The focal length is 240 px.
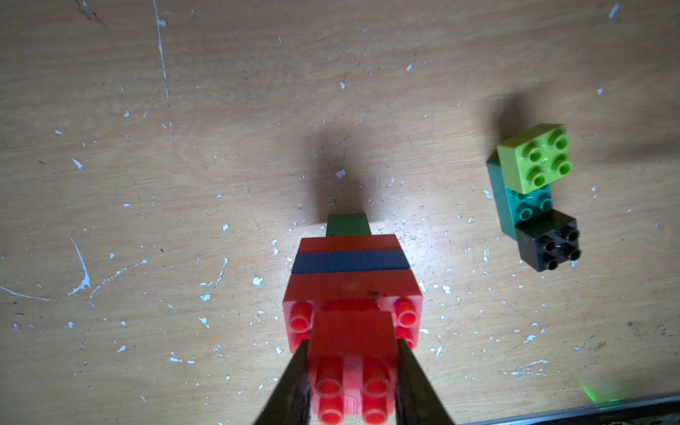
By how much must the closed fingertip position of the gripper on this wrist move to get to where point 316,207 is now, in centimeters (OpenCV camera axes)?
(-2.5, -5.6, 9.7)

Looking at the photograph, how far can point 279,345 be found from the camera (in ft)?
0.792

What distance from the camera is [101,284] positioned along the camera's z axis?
0.206 m

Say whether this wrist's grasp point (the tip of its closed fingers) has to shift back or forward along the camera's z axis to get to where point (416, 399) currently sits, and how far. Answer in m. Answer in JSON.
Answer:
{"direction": "back", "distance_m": 0.028}

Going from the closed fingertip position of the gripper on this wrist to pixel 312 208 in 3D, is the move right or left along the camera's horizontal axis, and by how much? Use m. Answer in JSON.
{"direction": "left", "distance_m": 0.029}

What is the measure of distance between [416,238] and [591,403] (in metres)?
0.344

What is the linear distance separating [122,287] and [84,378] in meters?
0.124

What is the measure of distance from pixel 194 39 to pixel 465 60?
0.177 metres

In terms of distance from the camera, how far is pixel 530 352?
0.266m

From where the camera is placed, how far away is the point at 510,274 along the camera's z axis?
22.7 centimetres

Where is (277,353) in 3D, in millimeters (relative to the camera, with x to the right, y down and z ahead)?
(-73, 133, 245)

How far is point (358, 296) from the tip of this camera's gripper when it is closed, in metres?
0.021

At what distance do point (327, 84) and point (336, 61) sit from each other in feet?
0.047

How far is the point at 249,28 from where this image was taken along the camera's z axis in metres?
0.149

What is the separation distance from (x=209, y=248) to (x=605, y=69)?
32.5cm

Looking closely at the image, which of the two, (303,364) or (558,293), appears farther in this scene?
(558,293)

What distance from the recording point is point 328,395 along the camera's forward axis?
79 millimetres

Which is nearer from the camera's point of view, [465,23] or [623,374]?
[465,23]

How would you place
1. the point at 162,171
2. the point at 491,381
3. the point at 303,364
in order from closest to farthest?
the point at 303,364, the point at 162,171, the point at 491,381

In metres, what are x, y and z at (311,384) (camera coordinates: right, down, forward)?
(-0.013, 0.055, 0.083)

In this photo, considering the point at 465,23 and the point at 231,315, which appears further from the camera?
the point at 231,315

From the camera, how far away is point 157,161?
0.173 m

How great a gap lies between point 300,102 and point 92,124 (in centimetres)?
14.3

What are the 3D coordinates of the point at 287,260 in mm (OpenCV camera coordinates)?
(-52, 37, 208)

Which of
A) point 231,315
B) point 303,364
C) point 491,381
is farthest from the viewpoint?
point 491,381

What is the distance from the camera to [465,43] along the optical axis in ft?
0.521

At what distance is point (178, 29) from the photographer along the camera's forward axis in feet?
0.483
